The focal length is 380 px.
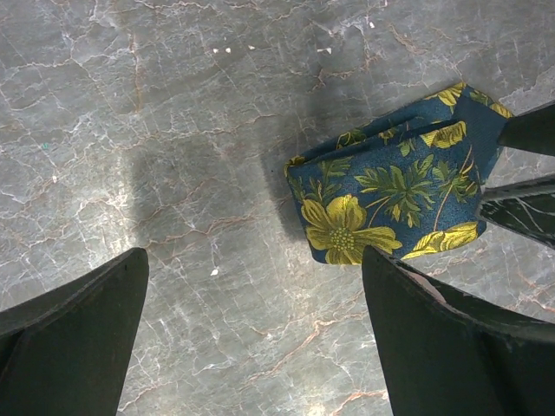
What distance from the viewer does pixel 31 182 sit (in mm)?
200

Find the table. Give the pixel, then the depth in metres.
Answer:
[59,130], 0.199 metres

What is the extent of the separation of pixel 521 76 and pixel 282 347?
0.246m

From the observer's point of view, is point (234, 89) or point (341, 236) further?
point (234, 89)

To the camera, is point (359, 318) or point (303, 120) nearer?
point (303, 120)

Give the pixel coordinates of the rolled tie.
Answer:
(395, 196)

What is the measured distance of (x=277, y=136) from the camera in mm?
229

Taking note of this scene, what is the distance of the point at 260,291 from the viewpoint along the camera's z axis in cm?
24.3

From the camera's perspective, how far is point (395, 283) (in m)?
0.113

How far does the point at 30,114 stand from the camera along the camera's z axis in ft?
0.637

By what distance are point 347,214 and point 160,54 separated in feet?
0.441

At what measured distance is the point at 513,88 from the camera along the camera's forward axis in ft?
0.861

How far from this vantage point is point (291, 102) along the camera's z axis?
22.7 centimetres

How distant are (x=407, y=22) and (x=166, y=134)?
0.536ft

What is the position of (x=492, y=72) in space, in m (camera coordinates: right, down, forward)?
(0.144, -0.091, 0.256)

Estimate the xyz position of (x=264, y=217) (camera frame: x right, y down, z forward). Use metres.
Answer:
(-0.009, 0.006, 0.235)

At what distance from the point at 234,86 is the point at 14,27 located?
118 millimetres

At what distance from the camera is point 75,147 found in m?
0.202

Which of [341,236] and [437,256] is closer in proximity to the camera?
[341,236]
